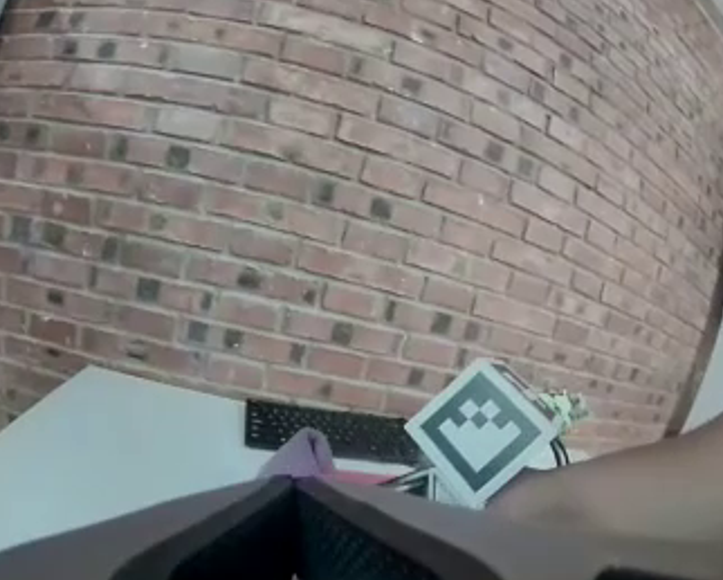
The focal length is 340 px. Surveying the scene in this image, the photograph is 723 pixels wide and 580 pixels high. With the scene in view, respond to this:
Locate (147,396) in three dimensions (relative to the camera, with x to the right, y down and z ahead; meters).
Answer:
(-0.353, 0.178, 0.473)

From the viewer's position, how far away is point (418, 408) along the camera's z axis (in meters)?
0.697

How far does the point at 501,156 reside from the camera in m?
0.660

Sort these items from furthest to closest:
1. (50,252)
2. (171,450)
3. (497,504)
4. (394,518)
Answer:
(50,252) > (171,450) > (497,504) > (394,518)

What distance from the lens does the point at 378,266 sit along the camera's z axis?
622 mm

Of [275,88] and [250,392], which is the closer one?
[275,88]

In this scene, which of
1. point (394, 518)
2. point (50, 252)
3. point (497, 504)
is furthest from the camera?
point (50, 252)

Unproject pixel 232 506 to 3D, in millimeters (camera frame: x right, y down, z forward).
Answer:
(-33, 59, 76)

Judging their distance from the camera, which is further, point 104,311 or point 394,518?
point 104,311

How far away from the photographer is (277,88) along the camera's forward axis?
52.4cm

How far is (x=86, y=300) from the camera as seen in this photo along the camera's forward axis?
478 mm

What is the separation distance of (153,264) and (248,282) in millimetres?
169

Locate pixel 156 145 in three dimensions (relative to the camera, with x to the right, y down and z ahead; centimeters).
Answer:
(-33.3, -25.2, 48.0)

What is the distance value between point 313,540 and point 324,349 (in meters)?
0.535

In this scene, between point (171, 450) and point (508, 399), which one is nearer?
point (508, 399)

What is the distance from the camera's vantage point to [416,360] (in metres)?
0.677

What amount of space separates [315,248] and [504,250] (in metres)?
0.388

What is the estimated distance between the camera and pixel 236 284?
55.5 centimetres

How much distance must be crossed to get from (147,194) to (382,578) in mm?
604

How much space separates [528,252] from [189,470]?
73.8cm

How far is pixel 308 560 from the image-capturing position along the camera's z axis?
0.087m

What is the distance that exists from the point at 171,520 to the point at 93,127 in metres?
0.652

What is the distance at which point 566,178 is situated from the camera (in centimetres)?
71.5
